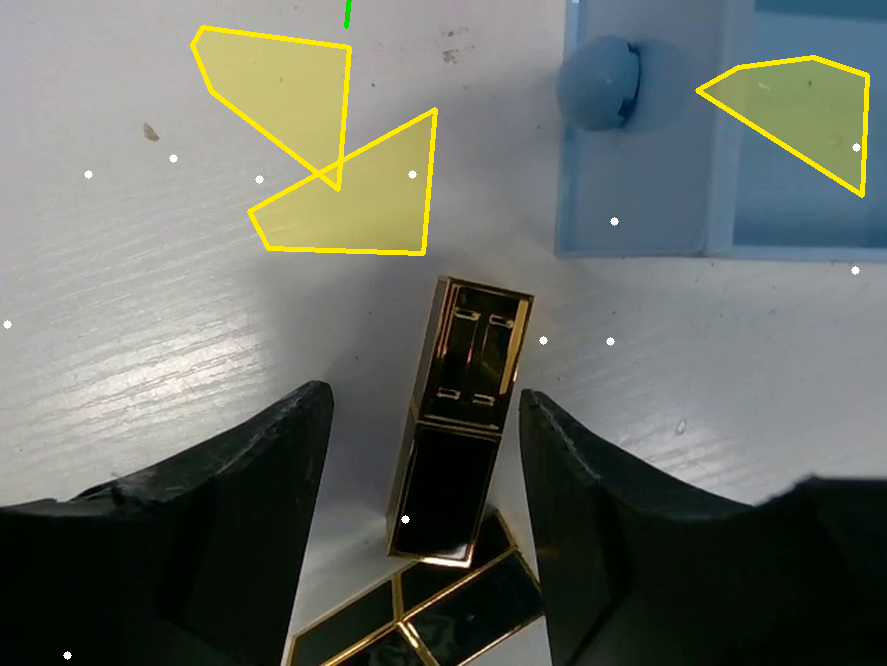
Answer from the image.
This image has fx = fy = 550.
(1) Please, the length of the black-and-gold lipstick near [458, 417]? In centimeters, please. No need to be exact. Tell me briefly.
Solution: My estimate is 7 cm.
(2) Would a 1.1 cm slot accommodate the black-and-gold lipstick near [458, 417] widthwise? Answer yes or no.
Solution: No.
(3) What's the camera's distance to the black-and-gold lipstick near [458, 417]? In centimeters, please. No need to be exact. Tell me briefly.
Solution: Approximately 14 cm.
